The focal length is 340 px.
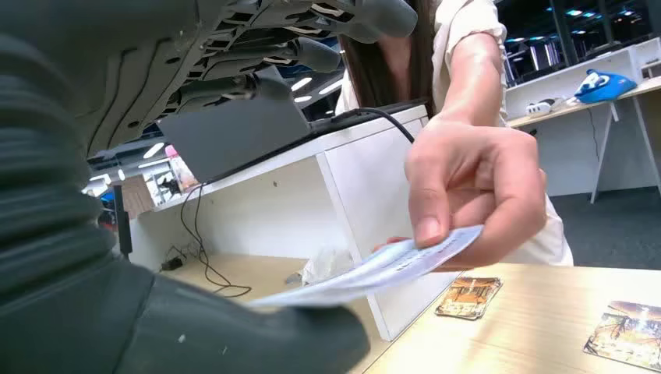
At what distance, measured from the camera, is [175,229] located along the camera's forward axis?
130.7 cm

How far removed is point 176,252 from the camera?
131.3 centimetres

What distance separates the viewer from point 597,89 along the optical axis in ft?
6.080

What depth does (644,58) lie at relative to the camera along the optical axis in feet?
6.439

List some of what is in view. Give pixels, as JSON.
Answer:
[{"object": "ID card", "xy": [375, 271]}]
